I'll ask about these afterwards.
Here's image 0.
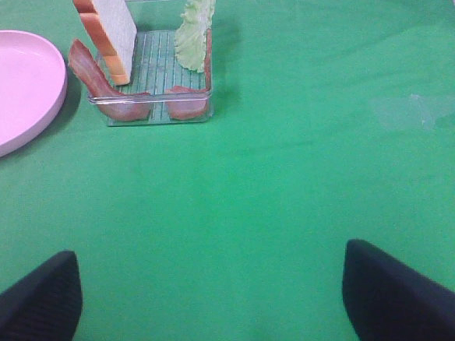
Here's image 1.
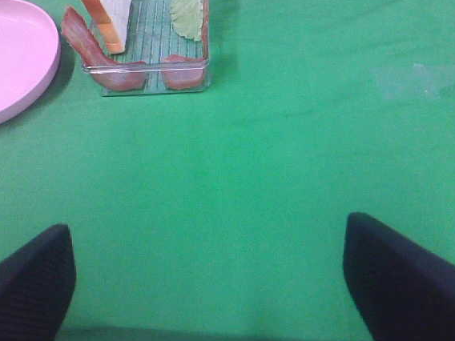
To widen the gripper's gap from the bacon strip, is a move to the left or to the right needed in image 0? Right.
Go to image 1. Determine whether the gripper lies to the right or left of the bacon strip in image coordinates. Right.
